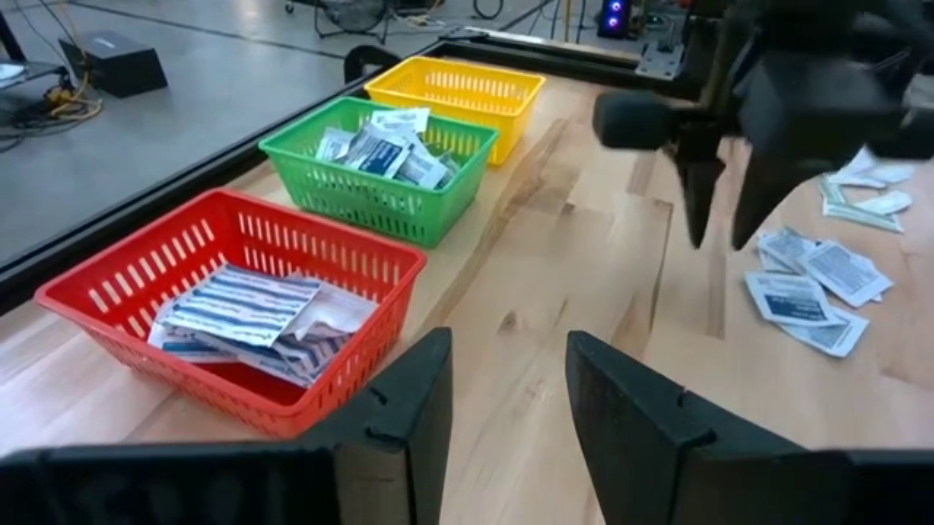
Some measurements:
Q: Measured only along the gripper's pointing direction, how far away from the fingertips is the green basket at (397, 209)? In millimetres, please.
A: 228 millimetres
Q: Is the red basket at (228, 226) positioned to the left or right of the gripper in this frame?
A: left
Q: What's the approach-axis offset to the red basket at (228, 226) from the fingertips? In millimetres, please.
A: 193 millimetres
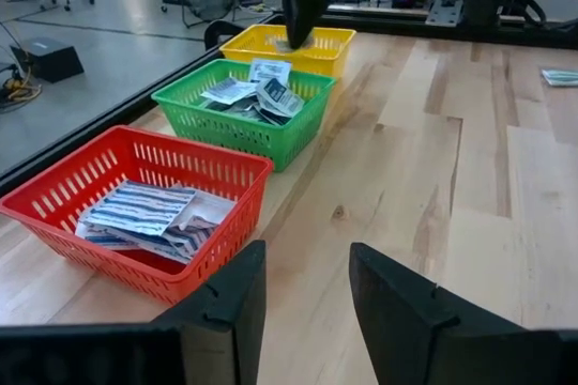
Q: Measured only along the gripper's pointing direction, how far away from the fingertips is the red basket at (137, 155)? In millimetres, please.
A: 195 millimetres
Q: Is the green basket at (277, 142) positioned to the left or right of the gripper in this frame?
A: left
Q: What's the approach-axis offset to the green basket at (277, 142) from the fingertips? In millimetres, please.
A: 207 millimetres
